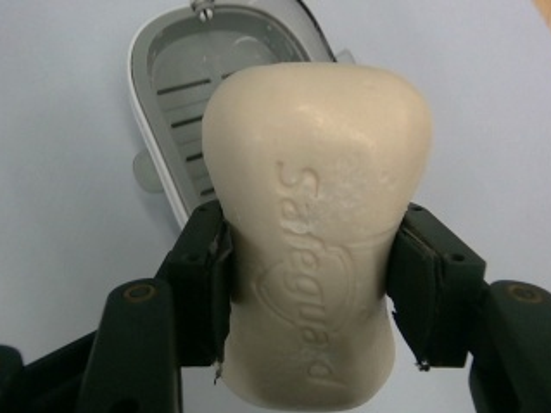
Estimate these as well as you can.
Question: Estimate the distance from the camera to the slotted dish at <170, 95>. (in cm) Return JSON.
Answer: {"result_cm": 17.1}

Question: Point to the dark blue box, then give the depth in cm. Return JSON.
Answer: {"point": null, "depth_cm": null}

